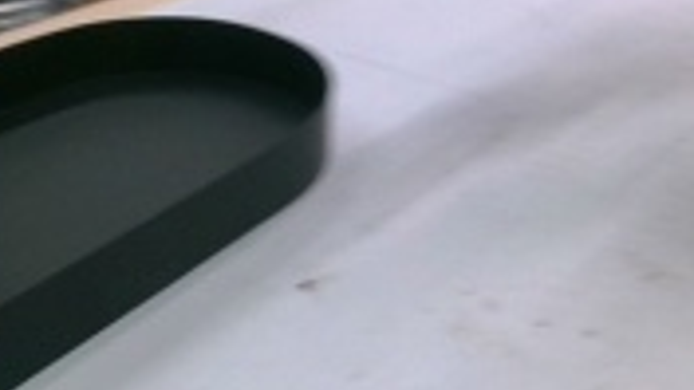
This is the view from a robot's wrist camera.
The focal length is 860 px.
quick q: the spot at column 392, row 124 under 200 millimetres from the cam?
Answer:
No.
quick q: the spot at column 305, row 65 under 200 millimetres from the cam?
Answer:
No.
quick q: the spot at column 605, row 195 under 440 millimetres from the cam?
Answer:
Yes.
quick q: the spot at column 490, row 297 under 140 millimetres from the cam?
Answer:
No.
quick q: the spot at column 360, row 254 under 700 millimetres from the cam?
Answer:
Yes.
